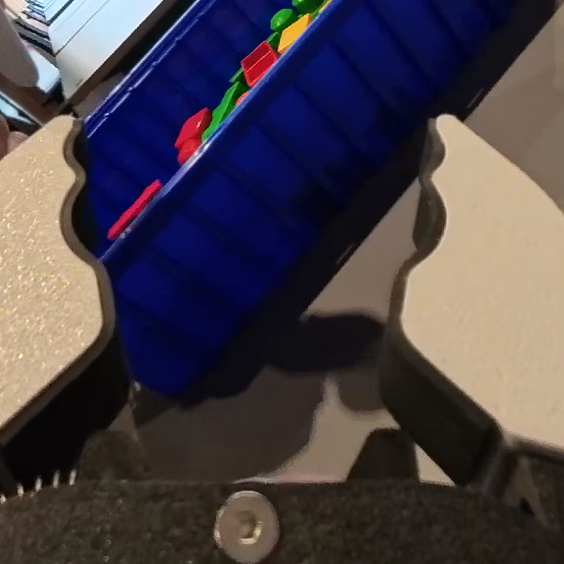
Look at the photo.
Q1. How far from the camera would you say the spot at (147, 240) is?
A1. 28.3 cm.

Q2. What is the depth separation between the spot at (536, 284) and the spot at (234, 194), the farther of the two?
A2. 21.5 cm.

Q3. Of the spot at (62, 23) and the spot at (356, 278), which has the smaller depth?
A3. The spot at (356, 278).

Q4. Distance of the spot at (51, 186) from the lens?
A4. 9.6 cm.

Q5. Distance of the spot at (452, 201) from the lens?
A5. 9.6 cm.

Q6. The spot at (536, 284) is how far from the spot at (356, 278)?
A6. 21.9 cm.

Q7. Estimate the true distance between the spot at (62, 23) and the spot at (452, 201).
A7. 422.4 cm.

